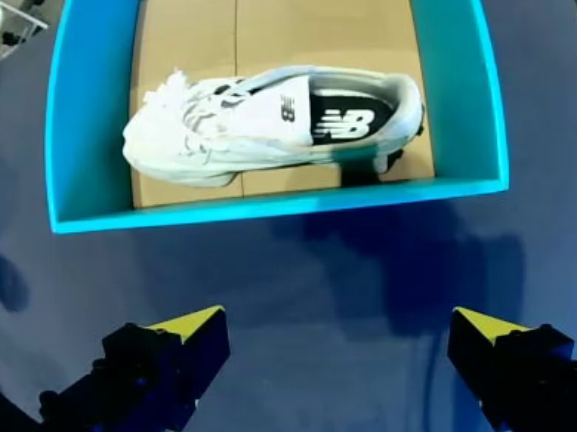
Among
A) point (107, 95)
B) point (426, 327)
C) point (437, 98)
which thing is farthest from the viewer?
point (426, 327)

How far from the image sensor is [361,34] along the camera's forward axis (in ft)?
0.99

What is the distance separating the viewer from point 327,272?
1.116ft

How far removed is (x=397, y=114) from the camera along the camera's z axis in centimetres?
20.0

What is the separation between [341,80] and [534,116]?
0.27 m

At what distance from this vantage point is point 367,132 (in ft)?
0.89

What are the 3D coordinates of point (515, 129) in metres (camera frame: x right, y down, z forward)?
(0.275, -0.106, 0.297)

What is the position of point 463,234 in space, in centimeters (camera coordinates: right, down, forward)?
(20.1, 2.4, 31.9)

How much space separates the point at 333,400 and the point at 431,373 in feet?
0.44

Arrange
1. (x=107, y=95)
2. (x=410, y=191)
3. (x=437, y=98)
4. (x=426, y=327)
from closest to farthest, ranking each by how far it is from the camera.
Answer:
(x=410, y=191), (x=437, y=98), (x=107, y=95), (x=426, y=327)

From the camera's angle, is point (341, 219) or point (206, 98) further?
point (341, 219)

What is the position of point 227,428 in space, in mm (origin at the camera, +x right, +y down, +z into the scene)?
(-106, 318, 386)

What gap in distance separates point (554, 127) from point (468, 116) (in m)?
0.22

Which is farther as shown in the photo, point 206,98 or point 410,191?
point 206,98

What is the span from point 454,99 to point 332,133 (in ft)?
0.39

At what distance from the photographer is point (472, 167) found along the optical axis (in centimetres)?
22.0

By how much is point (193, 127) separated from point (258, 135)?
0.206ft

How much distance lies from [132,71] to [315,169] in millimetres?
269

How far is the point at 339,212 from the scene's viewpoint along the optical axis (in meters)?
0.33

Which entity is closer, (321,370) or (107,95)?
(107,95)

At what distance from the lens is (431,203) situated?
12.57 inches

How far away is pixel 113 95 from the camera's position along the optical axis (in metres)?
0.30

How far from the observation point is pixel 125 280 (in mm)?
371
